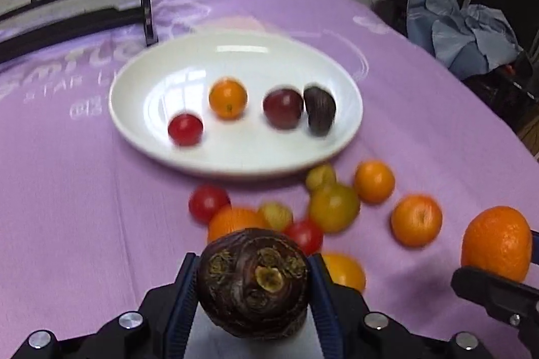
**Question:** Give me the width of the dark brown fruit at (252, 273), please. Tell me briefly.
**Answer:** For the dark brown fruit at (252, 273), the width is 3.8 cm.

**Question:** From this vantage point, how far off is the cherry tomato at (207, 200)? Tell me briefly.
**Answer:** The cherry tomato at (207, 200) lies at roughly 21.7 cm from the camera.

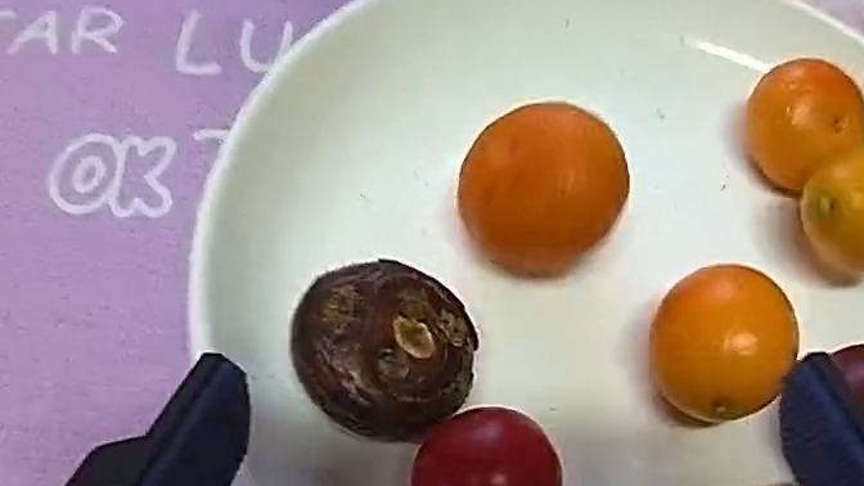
**Question:** Give me the width of the orange at (541, 175), please. Tell me briefly.
**Answer:** For the orange at (541, 175), the width is 4.4 cm.

**Question:** From this vantage point, how far off is the orange at (541, 175)? Tell me briefly.
**Answer:** The orange at (541, 175) lies at roughly 19.1 cm from the camera.

